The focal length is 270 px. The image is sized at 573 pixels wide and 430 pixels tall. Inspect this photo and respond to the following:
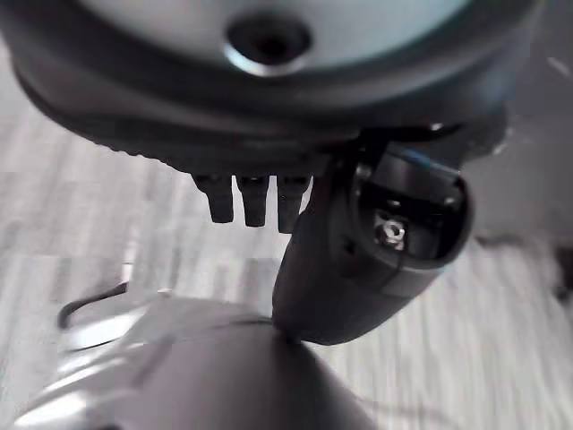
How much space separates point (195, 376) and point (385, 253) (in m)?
0.132

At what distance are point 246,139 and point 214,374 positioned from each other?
4.54 inches

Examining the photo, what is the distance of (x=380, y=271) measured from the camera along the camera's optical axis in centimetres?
5.9

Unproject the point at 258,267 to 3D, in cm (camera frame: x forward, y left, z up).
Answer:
(64.9, 7.1, -10.2)

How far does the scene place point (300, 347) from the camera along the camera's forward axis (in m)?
0.133

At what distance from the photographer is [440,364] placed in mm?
795

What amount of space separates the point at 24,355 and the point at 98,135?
0.642m

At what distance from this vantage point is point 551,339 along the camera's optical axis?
1007mm

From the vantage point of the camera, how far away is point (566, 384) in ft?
3.296

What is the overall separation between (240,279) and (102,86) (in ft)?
1.964

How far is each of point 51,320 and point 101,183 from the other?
278 mm

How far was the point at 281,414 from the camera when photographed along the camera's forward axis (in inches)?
3.48

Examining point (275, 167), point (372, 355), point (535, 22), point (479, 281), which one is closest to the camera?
point (535, 22)

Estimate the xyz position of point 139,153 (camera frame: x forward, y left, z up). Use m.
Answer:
(0.070, 0.039, 0.019)

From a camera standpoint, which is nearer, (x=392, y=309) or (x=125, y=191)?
(x=392, y=309)

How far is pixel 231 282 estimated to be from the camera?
0.619 m

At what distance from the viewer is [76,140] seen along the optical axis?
22.51 inches

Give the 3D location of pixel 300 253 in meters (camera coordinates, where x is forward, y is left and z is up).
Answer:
(0.082, -0.004, -0.009)

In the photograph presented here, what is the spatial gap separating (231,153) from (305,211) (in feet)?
0.092

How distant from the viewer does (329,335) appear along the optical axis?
0.105m

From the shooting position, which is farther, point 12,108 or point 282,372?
point 12,108

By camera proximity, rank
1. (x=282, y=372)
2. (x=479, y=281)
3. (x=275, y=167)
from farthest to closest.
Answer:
(x=479, y=281), (x=282, y=372), (x=275, y=167)

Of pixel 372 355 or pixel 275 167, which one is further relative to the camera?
pixel 372 355
